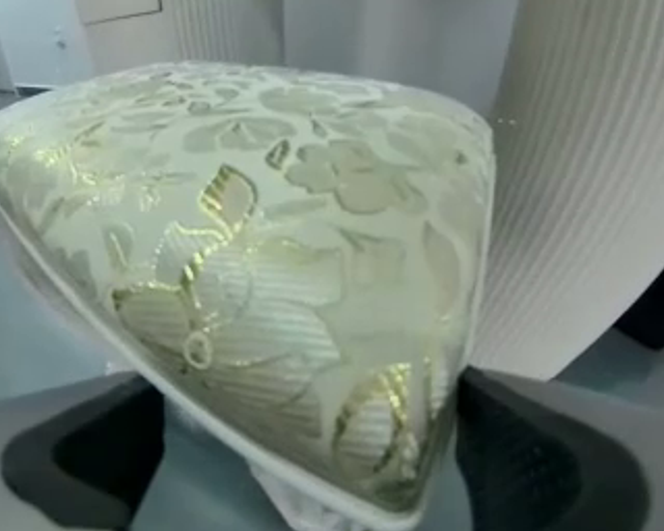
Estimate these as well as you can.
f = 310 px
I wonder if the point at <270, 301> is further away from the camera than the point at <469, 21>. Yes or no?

No

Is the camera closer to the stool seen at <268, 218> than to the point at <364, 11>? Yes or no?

Yes

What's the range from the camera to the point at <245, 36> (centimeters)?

41.5 cm

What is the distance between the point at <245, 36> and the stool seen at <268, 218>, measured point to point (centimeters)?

49.6 cm

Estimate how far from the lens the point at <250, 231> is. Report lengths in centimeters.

9.0 cm

